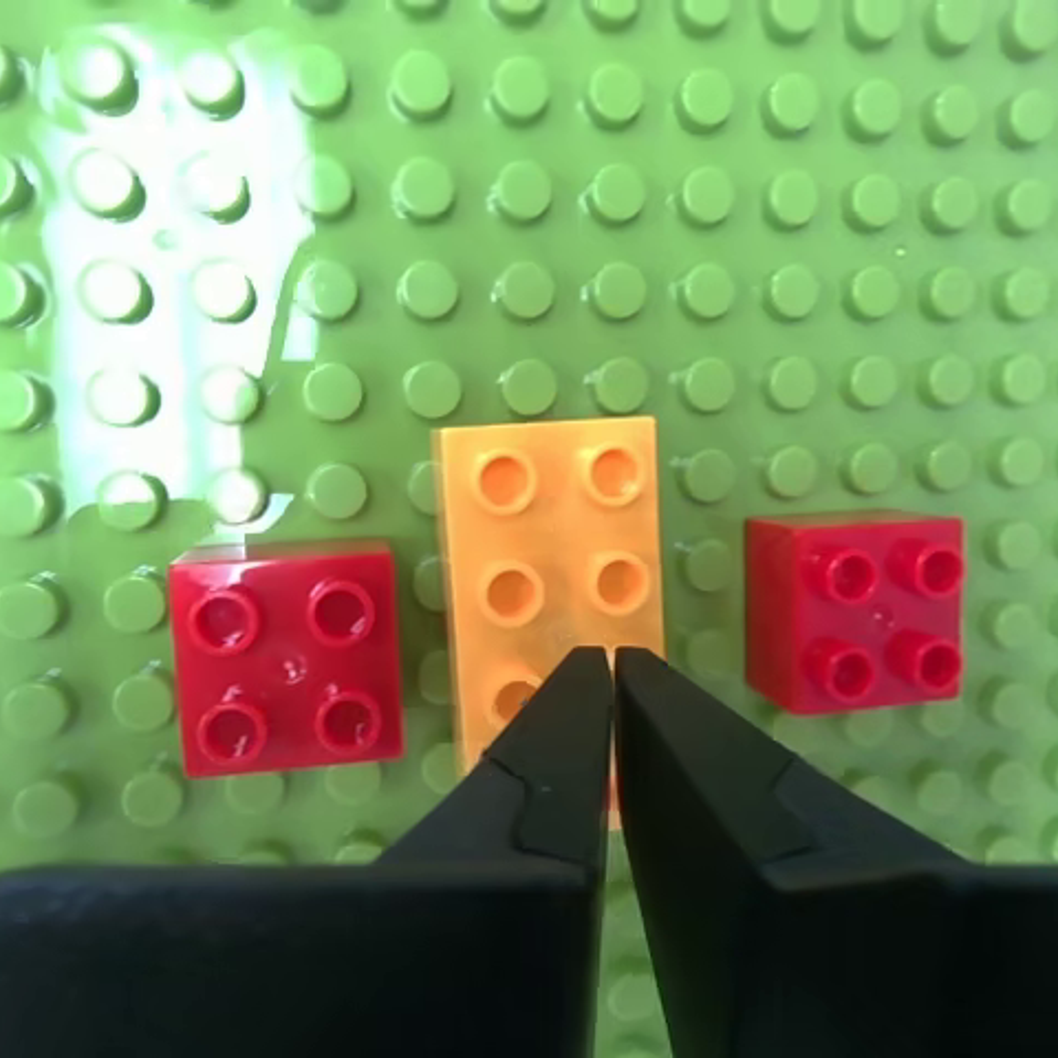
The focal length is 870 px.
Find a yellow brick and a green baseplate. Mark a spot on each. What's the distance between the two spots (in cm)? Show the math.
Yellow brick: at (547, 578), depth ≈ 12.5 cm
Green baseplate: at (880, 265), depth ≈ 16.1 cm
Difference in the image plane ≈ 8.4 cm
Depth difference = 16.1 − 12.5 = 3.6 cm
Distance = √(difference in the image plane² + depth difference²) = √(8.4² + 3.6²) = 9.1 cm
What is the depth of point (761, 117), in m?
0.154
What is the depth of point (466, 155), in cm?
14.4
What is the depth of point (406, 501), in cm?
14.9
